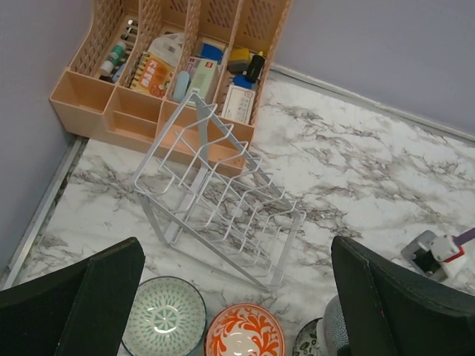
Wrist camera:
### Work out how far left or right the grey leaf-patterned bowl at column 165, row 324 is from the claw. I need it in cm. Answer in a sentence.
I need to move sideways to line up with the grey leaf-patterned bowl at column 165, row 324, and the move is 12.2cm to the left.

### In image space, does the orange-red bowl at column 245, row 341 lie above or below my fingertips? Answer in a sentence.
In the picture, the orange-red bowl at column 245, row 341 is below the fingertips.

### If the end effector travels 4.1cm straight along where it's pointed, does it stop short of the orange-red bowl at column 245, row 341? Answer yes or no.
Yes.

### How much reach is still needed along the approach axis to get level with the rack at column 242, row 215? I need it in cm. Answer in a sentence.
Only counting the approach direction, the rack at column 242, row 215 is forward of the fingertip plane by 28.5cm.

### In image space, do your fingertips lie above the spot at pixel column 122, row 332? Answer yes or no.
Yes.

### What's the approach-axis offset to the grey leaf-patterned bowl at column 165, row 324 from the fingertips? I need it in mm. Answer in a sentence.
The approach depth from the fingertips to the grey leaf-patterned bowl at column 165, row 324 is about 89mm.

